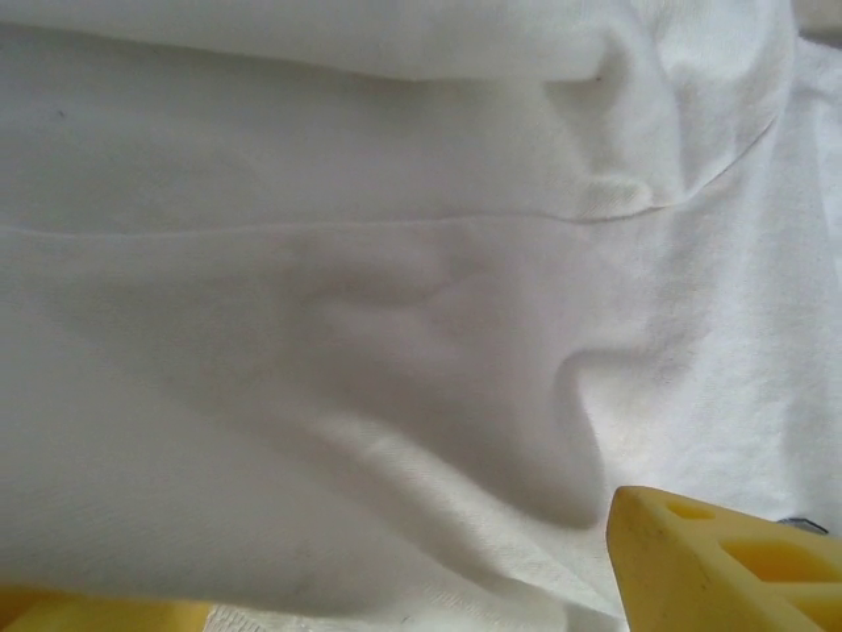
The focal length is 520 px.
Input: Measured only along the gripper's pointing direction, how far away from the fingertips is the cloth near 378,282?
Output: about 2.8 cm
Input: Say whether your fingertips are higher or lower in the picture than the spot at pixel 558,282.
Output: lower
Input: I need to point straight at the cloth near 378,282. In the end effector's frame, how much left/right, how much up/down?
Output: 0.8 cm left, then 3.3 cm up
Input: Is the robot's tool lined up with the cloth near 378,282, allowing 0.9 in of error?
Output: no
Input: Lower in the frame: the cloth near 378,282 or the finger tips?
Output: the finger tips
